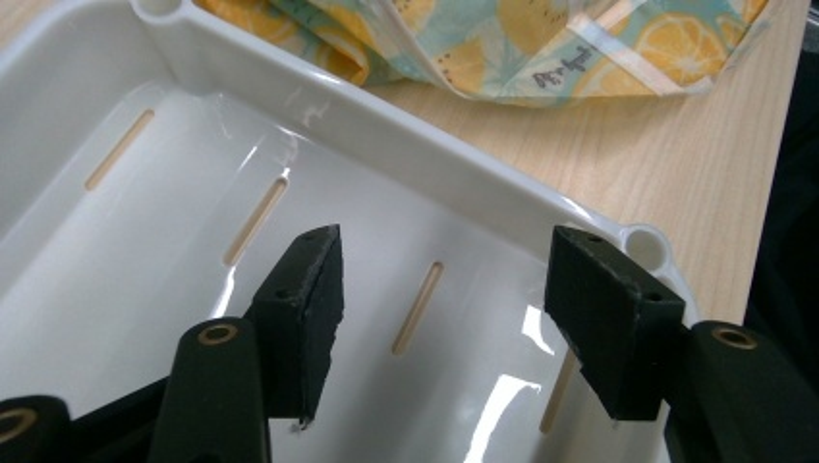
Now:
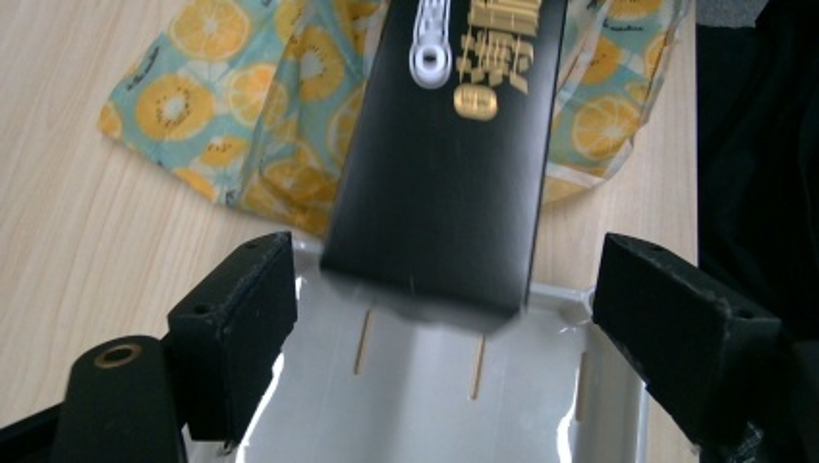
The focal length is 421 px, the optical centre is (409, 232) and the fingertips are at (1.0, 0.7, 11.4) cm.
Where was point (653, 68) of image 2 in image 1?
[755, 13]
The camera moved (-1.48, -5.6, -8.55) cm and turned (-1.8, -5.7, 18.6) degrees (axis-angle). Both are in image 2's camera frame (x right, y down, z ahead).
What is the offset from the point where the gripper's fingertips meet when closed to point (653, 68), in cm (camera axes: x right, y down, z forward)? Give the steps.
In image 1: (755, 13)
Lens distortion: small
Corrected for the turn = (755, 13) rotated by (1.8, 5.7, -18.6) degrees = (736, -141)
Parallax in y = -141 − 68 = -209 px
Pixels from centre = -141 − 232 = -373 px
Depth = (focal length × move down − pixels from centre × move ahead) / parallax = (421 × (-5.6) − (-373) × (-8.55)) / (-209) = (-2357.6 − 3189.15) / (-209) = -5546.75 / (-209) = 26.5 cm
Right of the camera ≈ 15.5 cm
Down from the camera ≈ -10.5 cm
From the fingertips = (right, down, depth) − fingertips = (15.5, -10.5, 26.5) − (1.0, 0.7, 11.4) = (14.5, -11.2, 15.1) cm
Between the fingers? no
